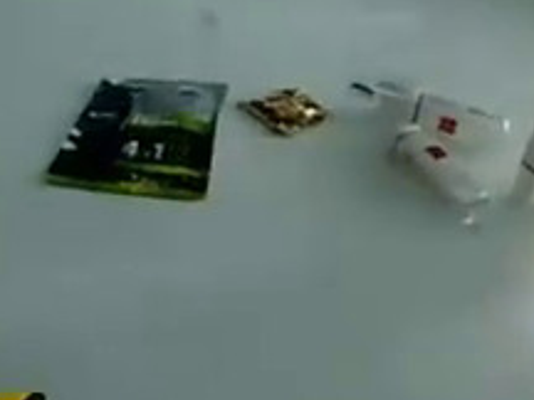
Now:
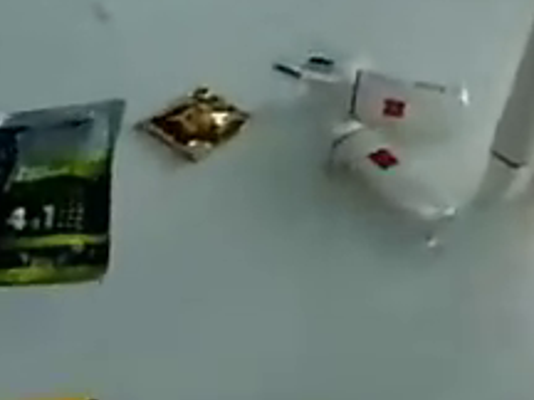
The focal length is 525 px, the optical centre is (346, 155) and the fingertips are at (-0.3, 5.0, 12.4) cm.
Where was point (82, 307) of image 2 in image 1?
[180, 220]
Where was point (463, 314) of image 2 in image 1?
[487, 273]
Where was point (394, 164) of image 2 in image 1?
[444, 156]
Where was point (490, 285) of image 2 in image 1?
[511, 257]
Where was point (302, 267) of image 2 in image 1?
[363, 220]
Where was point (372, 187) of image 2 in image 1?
[425, 173]
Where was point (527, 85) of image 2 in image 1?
out of view
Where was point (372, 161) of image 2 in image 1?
[427, 152]
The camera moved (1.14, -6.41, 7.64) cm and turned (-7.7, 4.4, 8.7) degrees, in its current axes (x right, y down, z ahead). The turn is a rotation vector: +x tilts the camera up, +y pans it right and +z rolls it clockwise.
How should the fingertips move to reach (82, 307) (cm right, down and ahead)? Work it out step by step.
Match in image 1: (180, 220)
Lens distortion: too large to triangulate
Depth ≈ 23.9 cm
Right of the camera ≈ -13.7 cm
Down from the camera ≈ 7.9 cm
Offset = (right, down, depth) - fingertips = (-13.7, 7.9, 23.9) - (-0.3, 5.0, 12.4) = (-13.4, 2.9, 11.5) cm
Between the fingers? no
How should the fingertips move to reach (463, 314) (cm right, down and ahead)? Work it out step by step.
Match in image 1: (487, 273)
Lens distortion: small
With the camera's turn undone = (487, 273) rotated by (7.7, -4.4, -8.7) degrees = (453, 181)
Disparity in y = 181 - 314 = -133 px
Pixels from centre = 181 - 155 = 26 px
Depth = (focal length × move down - pixels from centre × move ahead) / disparity = (525 × (-6.41) - 26 × 7.64) / (-133) = (-3365.25 - 198.64) / (-133) = -3563.89 / (-133) = 26.8 cm
Right of the camera ≈ 6.3 cm
Down from the camera ≈ 8.6 cm
Offset = (right, down, depth) - fingertips = (6.3, 8.6, 26.8) - (-0.3, 5.0, 12.4) = (6.6, 3.6, 14.4) cm
Between the fingers? no
